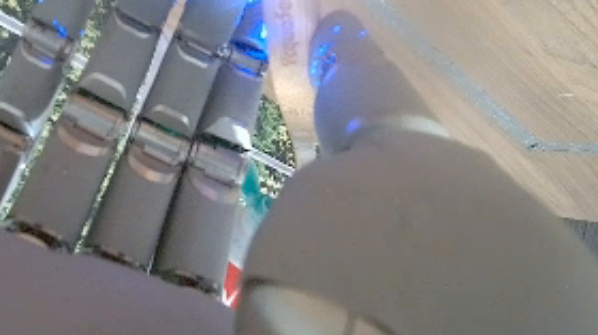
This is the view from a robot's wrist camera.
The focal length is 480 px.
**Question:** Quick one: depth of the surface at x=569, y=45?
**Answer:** The depth of the surface at x=569, y=45 is 0.405 metres.

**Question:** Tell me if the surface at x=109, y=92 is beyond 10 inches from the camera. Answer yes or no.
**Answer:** no

